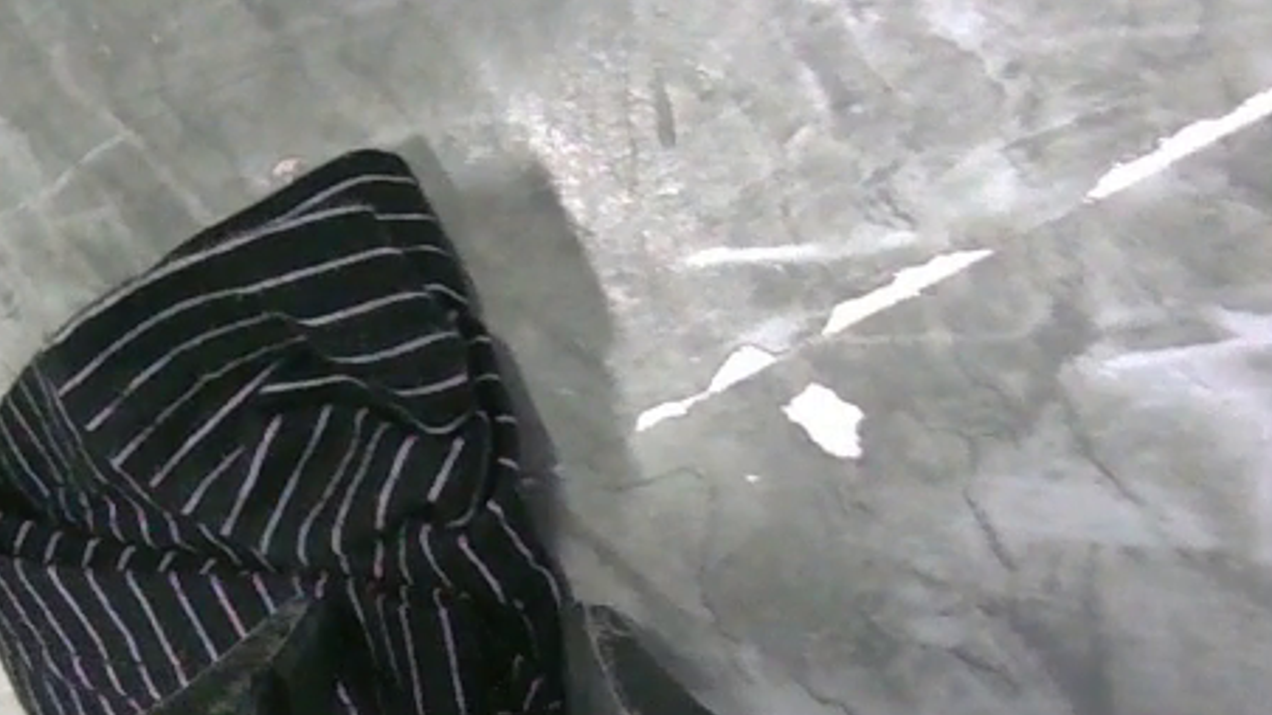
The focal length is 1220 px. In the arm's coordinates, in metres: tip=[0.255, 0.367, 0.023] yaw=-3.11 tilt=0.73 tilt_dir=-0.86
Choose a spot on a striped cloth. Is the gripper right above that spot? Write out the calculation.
Striped cloth: at (240, 457)
Spot straight below the gripper: (450, 634)
Gap right in the image ≈ -0.025 m
Gap up in the image ≈ 0.020 m
Image right, in the arm's axes = (cos(yaw), sin(yaw)) = (cos(-3.11), sin(-3.11)) = (-1.000, -0.032)
Image up, in the arm's axes = (-sin(yaw), cos(yaw)) = (0.032, -1.000)
Move = gap right * image right + gap up * image up = -0.025 * (-1.000, -0.032) + 0.020 * (0.032, -1.000) = (0.026, -0.019) m
New position = tip + move = (0.255, 0.367) + (0.026, -0.019) = (0.281, 0.348) m
Distance to move = sqrt(0.026^2 + (-0.019)^2) = 0.032 m
Lined up (within 0.02 m)? 0.032 >= 0.02, so no
